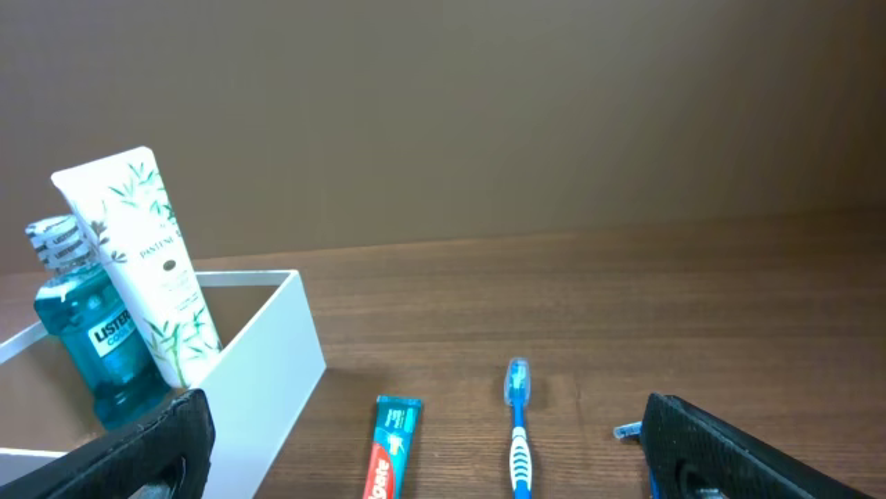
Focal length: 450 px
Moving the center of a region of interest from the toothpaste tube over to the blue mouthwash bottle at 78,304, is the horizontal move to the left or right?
left
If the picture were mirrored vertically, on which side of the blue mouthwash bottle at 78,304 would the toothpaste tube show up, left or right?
right
